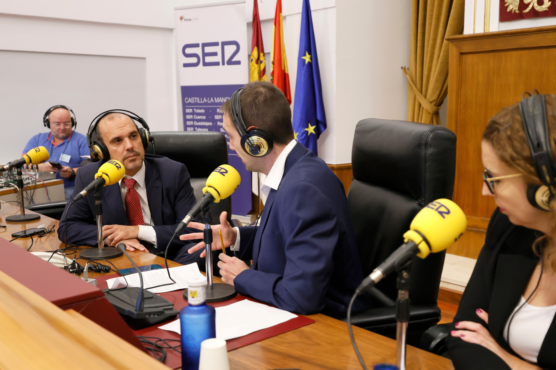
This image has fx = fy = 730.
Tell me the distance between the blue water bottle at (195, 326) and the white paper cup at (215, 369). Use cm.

8.9

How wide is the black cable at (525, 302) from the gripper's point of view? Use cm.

0.5

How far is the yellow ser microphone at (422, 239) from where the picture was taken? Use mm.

1139

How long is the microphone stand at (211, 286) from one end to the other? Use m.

0.218

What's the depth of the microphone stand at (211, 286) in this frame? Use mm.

1678

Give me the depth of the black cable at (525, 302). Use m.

1.378

